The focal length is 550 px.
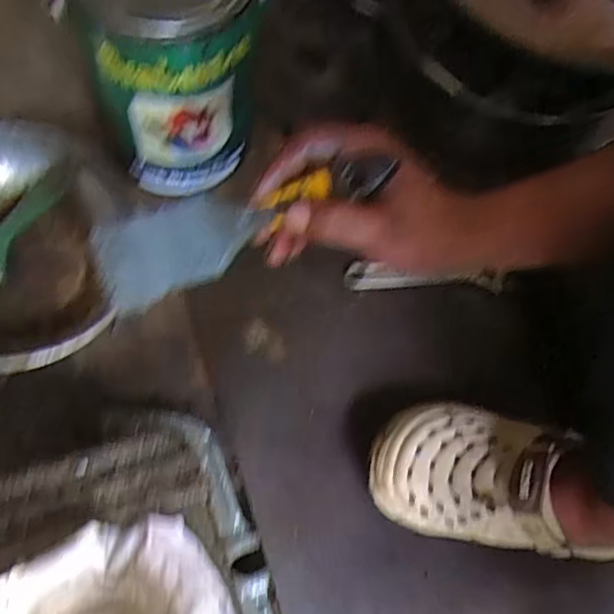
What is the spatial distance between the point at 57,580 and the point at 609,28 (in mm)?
681

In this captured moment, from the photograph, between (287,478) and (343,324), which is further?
(343,324)

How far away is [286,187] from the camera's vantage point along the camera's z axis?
315 mm

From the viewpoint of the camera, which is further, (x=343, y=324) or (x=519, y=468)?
(x=343, y=324)

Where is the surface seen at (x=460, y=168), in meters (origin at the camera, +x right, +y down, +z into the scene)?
(0.170, -0.152, 0.650)

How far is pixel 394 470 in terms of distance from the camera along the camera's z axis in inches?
18.36

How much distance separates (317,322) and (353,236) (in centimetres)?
28.5

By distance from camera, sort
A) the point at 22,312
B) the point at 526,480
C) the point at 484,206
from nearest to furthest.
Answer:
the point at 484,206
the point at 526,480
the point at 22,312

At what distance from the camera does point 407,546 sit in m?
0.494

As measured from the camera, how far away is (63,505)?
37.6 cm

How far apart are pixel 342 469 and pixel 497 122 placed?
1.253ft

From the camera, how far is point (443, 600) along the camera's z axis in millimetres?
482

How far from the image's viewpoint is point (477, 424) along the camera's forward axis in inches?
19.66

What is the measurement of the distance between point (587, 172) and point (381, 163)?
0.448 feet

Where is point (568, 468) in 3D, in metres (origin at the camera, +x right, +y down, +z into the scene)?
(0.217, 0.135, 0.461)

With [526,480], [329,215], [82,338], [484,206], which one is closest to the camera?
[329,215]

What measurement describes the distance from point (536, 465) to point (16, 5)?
109.1 cm

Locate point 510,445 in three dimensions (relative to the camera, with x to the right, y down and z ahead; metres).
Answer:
(0.177, 0.122, 0.483)

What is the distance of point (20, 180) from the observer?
23.40 inches

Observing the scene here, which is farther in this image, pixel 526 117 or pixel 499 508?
pixel 526 117

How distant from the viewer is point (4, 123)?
58.1cm

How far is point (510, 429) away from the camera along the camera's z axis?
1.610 ft

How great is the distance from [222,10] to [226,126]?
0.124 m
